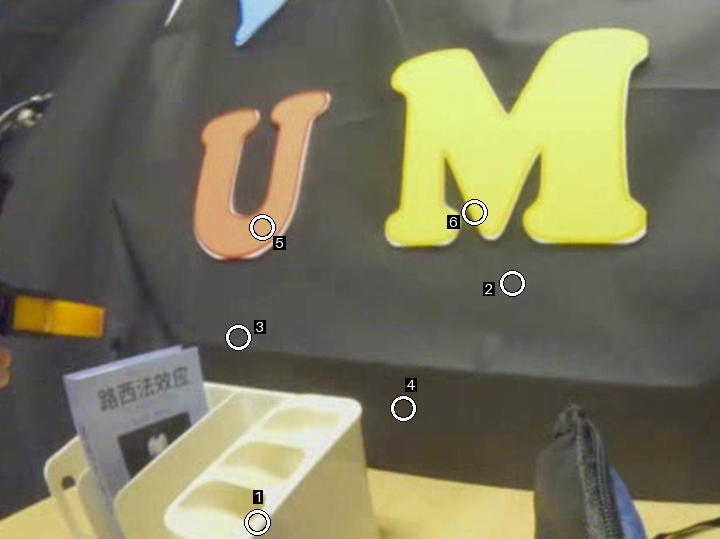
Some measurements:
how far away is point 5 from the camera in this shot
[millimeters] 966 millimetres
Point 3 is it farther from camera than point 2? Yes
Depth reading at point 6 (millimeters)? 720 millimetres
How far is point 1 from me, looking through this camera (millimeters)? 407 millimetres
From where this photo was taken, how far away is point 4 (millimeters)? 777 millimetres
